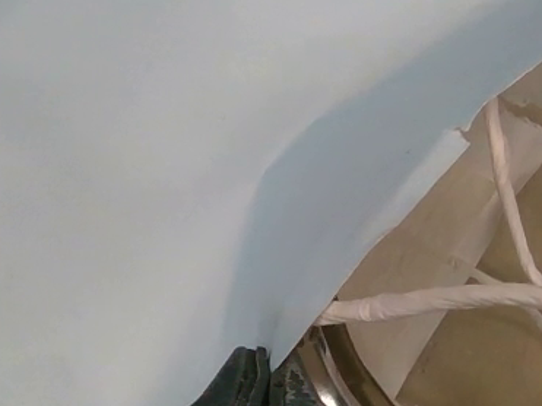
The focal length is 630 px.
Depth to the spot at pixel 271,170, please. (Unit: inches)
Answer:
8.7 inches
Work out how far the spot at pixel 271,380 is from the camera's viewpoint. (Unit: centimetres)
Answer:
11.5 centimetres
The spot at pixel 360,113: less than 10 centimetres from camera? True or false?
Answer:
false
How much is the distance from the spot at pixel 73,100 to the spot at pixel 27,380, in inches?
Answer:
4.2 inches
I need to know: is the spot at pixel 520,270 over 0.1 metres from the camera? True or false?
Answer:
true
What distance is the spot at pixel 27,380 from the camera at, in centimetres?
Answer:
23.3 centimetres
